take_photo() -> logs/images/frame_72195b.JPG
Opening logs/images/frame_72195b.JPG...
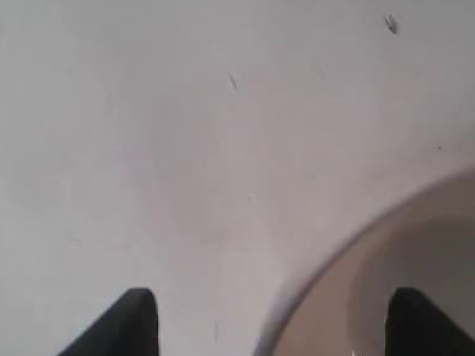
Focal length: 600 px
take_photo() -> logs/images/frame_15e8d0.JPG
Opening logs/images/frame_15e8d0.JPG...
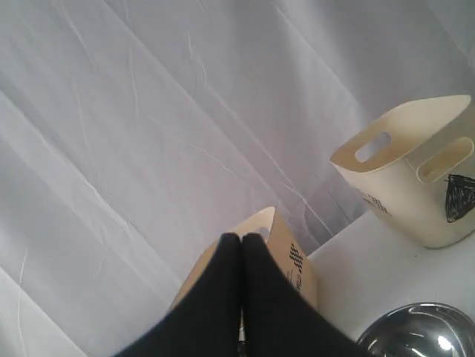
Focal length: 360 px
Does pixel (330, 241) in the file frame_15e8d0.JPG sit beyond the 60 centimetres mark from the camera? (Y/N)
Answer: Y
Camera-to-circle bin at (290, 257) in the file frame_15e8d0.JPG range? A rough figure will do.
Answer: 56 centimetres
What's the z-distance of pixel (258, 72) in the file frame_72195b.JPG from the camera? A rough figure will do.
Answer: 15 centimetres
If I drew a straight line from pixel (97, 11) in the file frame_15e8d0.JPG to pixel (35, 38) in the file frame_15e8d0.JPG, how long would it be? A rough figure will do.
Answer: 13 centimetres
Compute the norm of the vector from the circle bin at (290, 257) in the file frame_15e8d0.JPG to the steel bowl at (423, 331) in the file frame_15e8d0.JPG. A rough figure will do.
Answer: 24 centimetres
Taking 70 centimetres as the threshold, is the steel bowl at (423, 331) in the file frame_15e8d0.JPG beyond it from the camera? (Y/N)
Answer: N
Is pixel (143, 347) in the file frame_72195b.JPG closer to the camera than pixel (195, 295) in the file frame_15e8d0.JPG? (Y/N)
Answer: N
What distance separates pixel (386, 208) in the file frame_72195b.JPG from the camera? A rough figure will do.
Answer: 15 centimetres
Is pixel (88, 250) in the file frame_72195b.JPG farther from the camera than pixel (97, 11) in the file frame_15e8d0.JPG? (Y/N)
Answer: N
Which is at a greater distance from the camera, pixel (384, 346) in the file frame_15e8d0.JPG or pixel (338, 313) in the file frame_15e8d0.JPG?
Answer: Pixel (338, 313) in the file frame_15e8d0.JPG
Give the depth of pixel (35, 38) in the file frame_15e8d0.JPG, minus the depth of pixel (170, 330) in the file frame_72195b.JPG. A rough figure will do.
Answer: 57 centimetres
